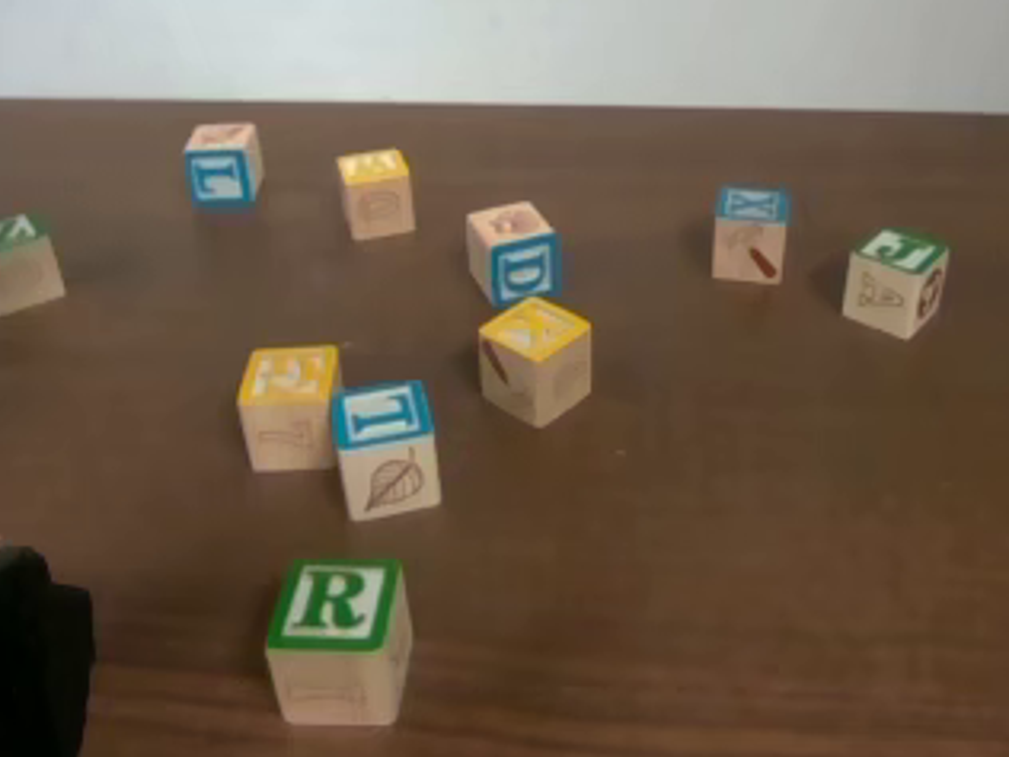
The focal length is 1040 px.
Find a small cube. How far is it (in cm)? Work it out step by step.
Position in the image: (898, 260)
Endpoints: (885, 331), (905, 230)
Span in the image = √((905 − 885)² + (331 − 230)²) = 103 px
Physical span ≈ 4.2 cm
Distance = focal length × physical span / span in the image = 1040 × 4.2 / 103 = 42.4 cm
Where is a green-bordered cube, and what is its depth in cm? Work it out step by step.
Position in the image: (11, 253)
Endpoints: (0, 220), (28, 305)
Span in the image = √((28 − 0)² + (305 − 220)²) = 89 px
Physical span ≈ 3.8 cm
Distance = focal length × physical span / span in the image = 1040 × 3.8 / 89 = 44.4 cm
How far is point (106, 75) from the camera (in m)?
0.640
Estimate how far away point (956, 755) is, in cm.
26.1
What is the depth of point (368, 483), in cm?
32.6
